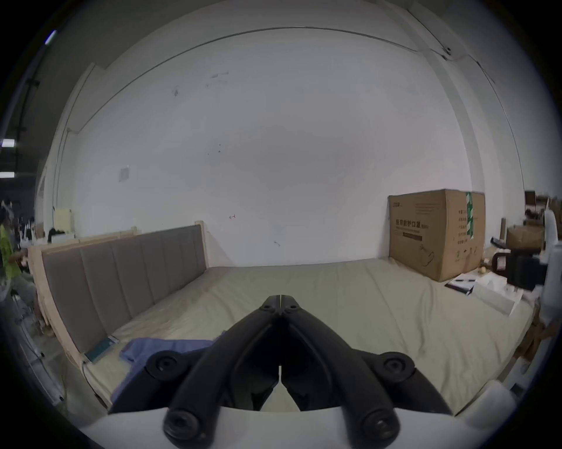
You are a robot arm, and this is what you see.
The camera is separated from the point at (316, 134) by 45.4 inches.
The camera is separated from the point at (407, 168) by 43.9 inches.
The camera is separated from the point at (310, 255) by 48.7 inches.
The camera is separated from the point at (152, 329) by 16.7 inches.
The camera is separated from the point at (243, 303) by 27.1 inches.
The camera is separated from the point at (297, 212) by 48.0 inches.
